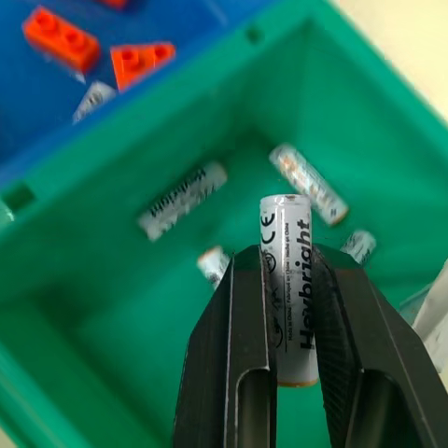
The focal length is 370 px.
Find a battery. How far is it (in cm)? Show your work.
Position in the image: (287, 280)
Edges: (284, 195), (292, 385)
Size in the image = √((292 − 284)² + (385 − 195)²) = 190 px
True size ≈ 4.5 cm
Distance from the camera = focal length × true size / size in the image = 370 × 4.5 / 190 = 8.8 cm
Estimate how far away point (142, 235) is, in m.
0.171
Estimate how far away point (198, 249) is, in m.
0.177
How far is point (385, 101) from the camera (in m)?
0.122
